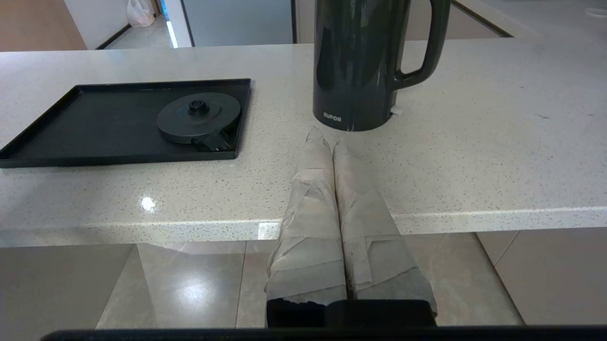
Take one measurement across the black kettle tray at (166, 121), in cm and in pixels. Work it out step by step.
Real size ≈ 33.6 cm
Endpoints: (27, 127), (245, 119)
Size in the image = sqrt((245 - 27)^2 + (127 - 119)^2) = 218 px
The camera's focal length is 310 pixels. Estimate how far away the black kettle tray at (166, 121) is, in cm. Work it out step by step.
Distance from the camera = focal length * real size / size in the image = 310 * 33.6 / 218 = 47.8 cm
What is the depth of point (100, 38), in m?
3.062
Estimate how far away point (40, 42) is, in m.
2.200
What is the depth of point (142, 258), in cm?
133.0
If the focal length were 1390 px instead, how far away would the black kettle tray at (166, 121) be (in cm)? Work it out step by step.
Distance from the camera = focal length * real size / size in the image = 1390 * 33.6 / 218 = 214.2 cm
